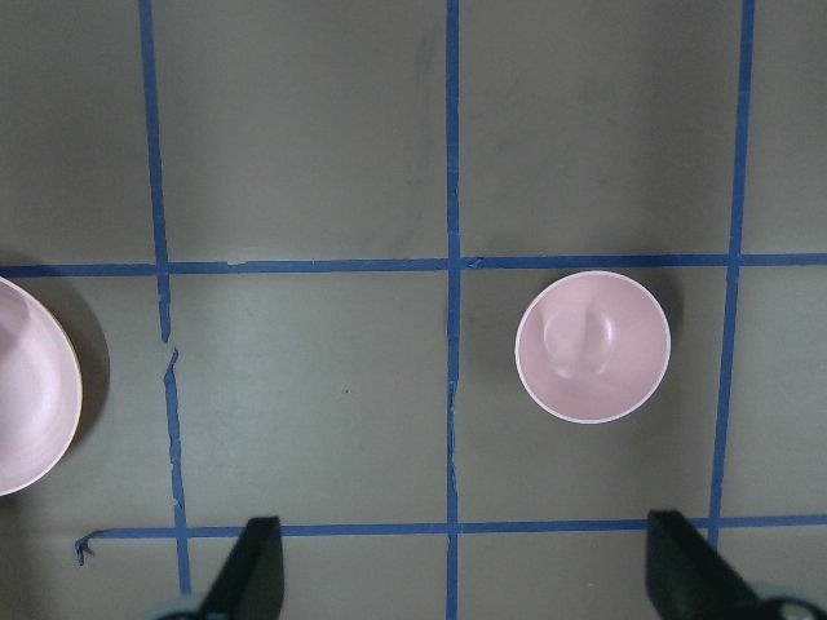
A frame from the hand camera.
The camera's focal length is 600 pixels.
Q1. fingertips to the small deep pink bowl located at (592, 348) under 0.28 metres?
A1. No.

